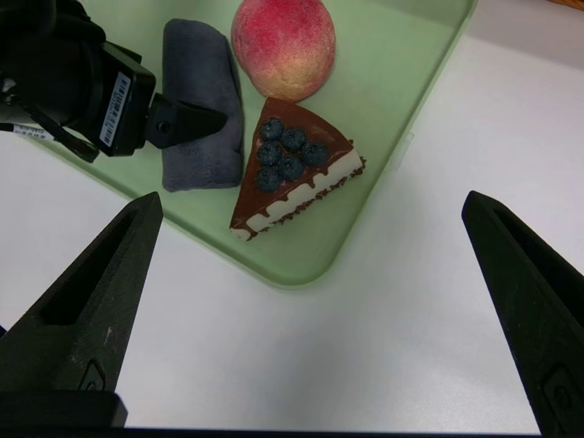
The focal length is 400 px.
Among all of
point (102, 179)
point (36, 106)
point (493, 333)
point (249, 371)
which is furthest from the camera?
point (102, 179)

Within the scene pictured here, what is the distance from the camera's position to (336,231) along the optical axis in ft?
0.90

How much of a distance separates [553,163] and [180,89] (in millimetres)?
252

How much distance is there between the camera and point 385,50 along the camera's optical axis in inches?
11.69

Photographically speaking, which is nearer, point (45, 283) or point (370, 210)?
point (370, 210)

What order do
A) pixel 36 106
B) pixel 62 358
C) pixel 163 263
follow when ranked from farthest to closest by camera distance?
1. pixel 163 263
2. pixel 36 106
3. pixel 62 358

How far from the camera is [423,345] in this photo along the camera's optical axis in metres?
0.25

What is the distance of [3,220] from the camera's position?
13.08 inches

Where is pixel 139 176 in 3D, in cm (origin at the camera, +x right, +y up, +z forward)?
(-12.3, 3.4, 31.4)

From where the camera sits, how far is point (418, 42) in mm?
294

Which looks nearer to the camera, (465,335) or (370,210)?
(465,335)

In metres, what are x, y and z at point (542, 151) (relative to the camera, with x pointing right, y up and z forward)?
(0.164, 0.044, 0.264)

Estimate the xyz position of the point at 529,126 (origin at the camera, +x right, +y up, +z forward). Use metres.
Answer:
(0.158, 0.062, 0.269)

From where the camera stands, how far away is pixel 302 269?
0.899ft

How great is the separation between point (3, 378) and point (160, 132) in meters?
0.18

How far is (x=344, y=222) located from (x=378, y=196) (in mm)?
30

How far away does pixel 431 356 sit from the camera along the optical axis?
9.81 inches

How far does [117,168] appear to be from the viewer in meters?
0.32

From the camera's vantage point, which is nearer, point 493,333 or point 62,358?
point 62,358

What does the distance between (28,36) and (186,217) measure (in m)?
0.16

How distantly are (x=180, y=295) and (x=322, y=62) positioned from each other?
191mm

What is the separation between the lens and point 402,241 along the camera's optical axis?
26.8cm

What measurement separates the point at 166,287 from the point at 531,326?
255 mm
